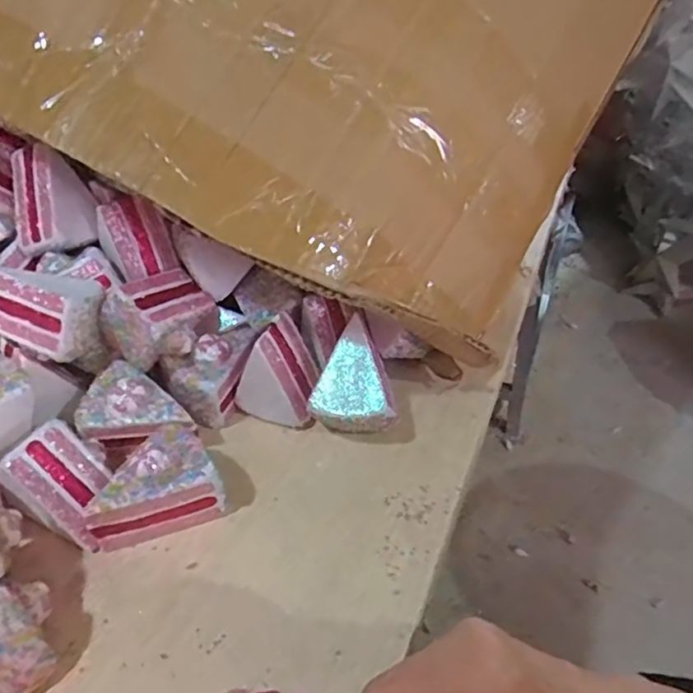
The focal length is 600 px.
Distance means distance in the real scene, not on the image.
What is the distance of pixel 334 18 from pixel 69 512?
405 mm

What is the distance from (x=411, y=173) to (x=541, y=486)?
4.527ft

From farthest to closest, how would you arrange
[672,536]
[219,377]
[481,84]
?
[672,536] > [219,377] > [481,84]

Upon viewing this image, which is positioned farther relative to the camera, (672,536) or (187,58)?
(672,536)

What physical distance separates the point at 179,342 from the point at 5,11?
29.0 centimetres

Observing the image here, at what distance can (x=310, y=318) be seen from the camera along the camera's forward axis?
520 mm

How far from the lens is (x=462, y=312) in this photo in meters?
0.49

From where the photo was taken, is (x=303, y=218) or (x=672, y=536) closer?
(x=303, y=218)

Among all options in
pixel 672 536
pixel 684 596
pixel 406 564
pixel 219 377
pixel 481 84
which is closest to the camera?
pixel 406 564

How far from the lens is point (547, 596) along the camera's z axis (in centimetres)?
134.1

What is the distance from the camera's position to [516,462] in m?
1.70

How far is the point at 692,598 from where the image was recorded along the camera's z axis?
4.540 feet

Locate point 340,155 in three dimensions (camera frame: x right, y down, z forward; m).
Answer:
(-0.004, -0.139, 0.435)

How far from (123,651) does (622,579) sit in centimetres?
132.7

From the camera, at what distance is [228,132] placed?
0.42 metres

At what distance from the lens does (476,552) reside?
4.557 ft

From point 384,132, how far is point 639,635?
51.47 inches

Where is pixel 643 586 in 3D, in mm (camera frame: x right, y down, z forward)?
(686, 555, 1382)

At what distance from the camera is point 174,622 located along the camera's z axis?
1.271 feet

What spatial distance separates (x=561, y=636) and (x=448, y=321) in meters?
1.09

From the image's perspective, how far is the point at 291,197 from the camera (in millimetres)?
421

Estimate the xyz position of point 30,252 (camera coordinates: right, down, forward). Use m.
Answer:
(-0.276, -0.082, 0.521)
